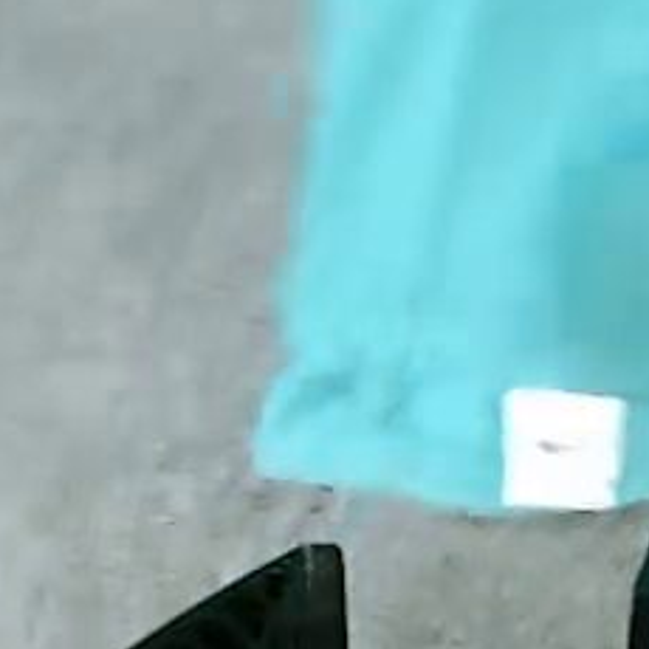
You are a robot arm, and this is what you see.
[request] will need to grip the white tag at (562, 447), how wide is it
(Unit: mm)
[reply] 17 millimeters
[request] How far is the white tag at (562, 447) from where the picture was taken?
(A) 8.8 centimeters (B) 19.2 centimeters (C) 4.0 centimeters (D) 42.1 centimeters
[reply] B
